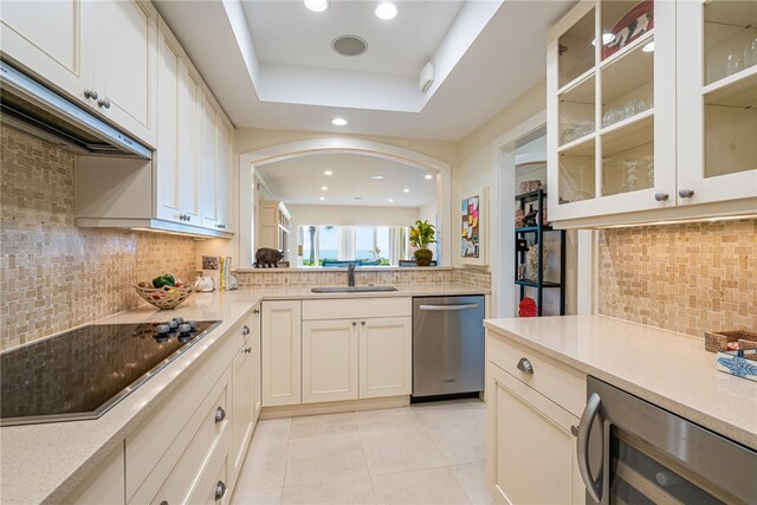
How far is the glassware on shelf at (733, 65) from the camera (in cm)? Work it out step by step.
Edge pixels: (733, 52), (733, 74)
Physical size ≈ 6.1 cm
Size in the image = 74 - 52 = 22 px
Focal length ≈ 340 px
Depth = focal length × physical size / size in the image = 340 × 6.1 / 22 = 94.3 cm
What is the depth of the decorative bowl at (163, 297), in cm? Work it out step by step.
Edge pixels: (133, 287), (193, 291)
Physical size ≈ 31.6 cm
Size in the image = √((193 - 133)² + (291 - 287)²) = 60 px
Depth = focal length × physical size / size in the image = 340 × 31.6 / 60 = 179.1 cm
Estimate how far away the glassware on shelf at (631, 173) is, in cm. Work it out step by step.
Edge pixels: (631, 160), (631, 191)
Physical size ≈ 11.6 cm
Size in the image = 191 - 160 = 31 px
Depth = focal length × physical size / size in the image = 340 × 11.6 / 31 = 127.2 cm
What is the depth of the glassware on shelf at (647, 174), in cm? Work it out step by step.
Edge pixels: (647, 156), (649, 187)
Physical size ≈ 11.0 cm
Size in the image = √((649 - 647)² + (187 - 156)²) = 31 px
Depth = focal length × physical size / size in the image = 340 × 11.0 / 31 = 120.6 cm
